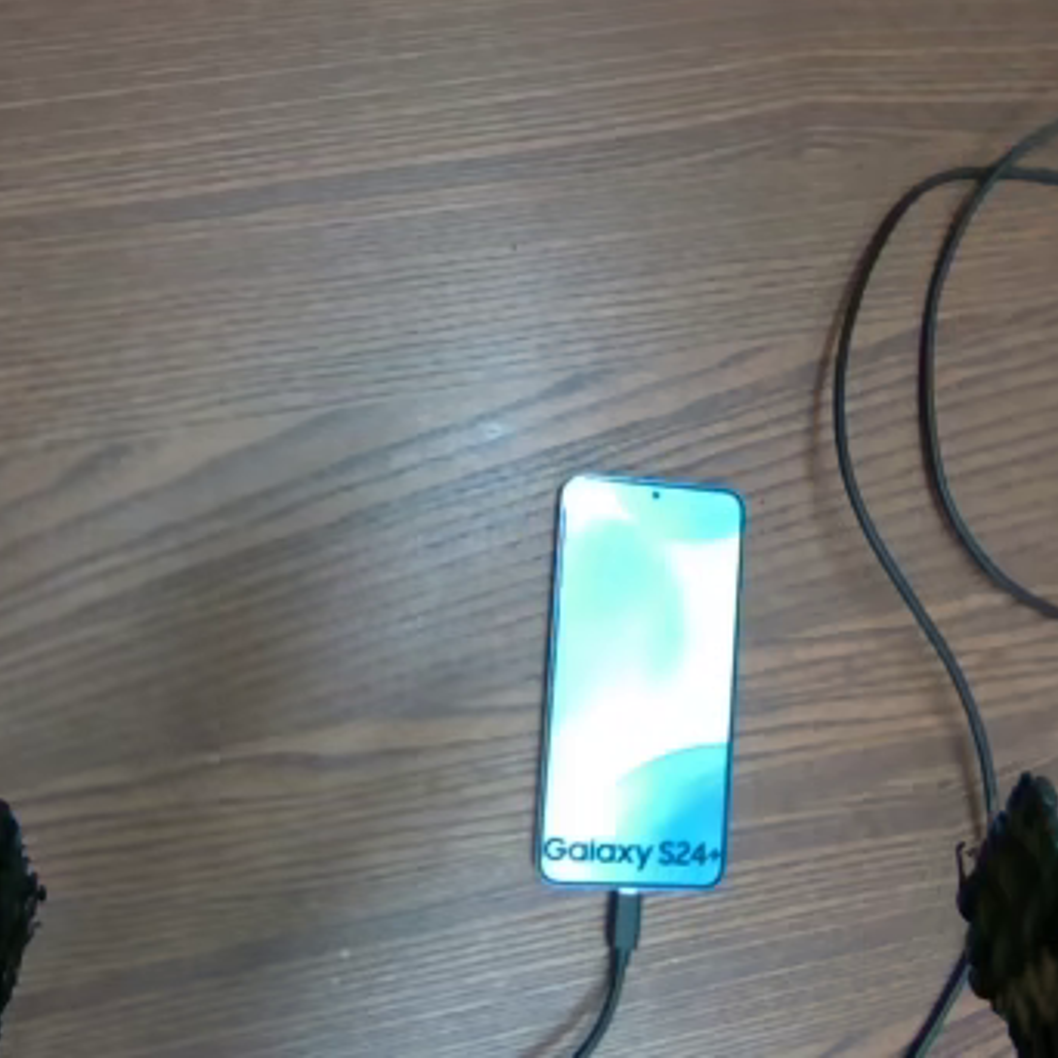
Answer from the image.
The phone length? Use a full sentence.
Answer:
In the real world, the longest dimension of the phone is about 16 cm.
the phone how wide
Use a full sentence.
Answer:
The real-world width of the phone is close to 8 cm.
